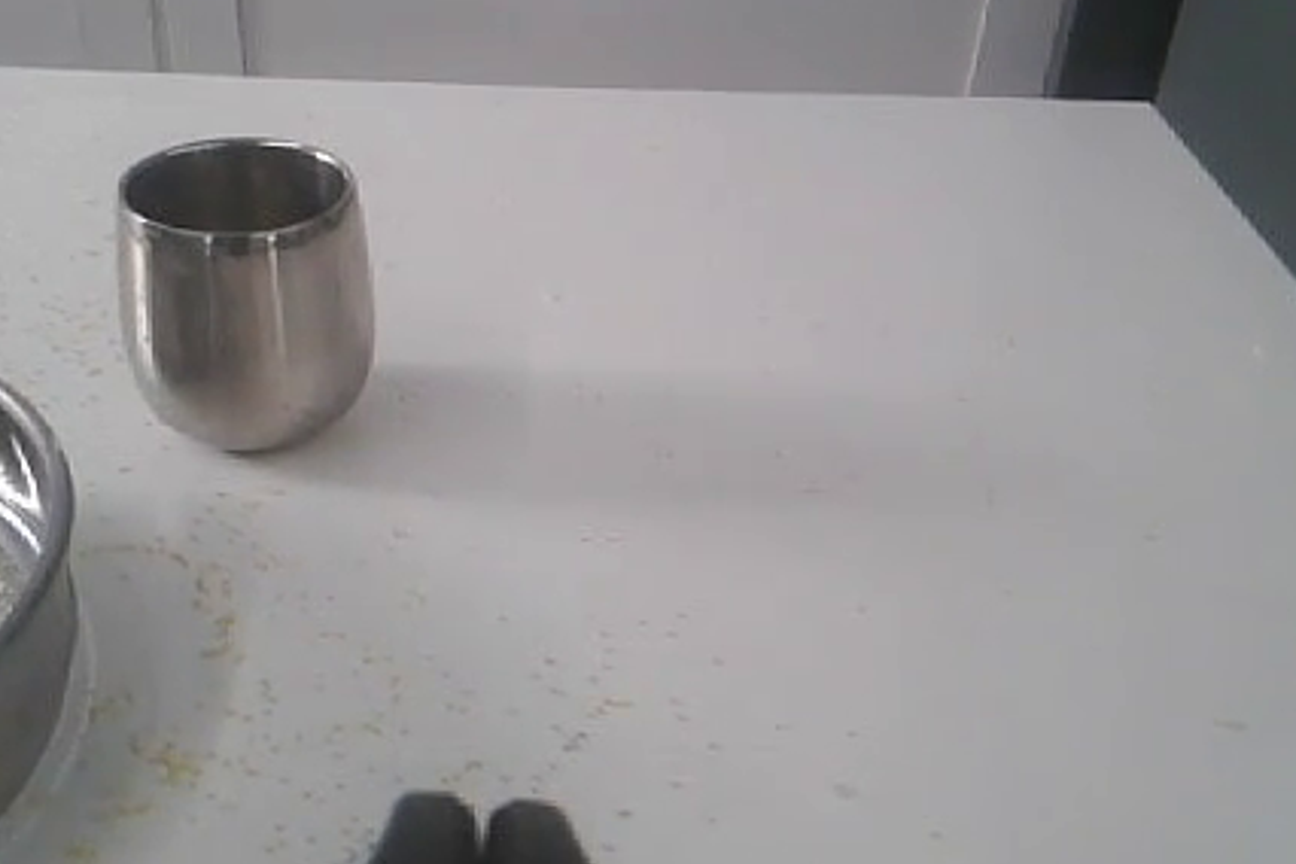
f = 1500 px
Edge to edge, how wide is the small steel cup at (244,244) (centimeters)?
roughly 7.1 centimeters
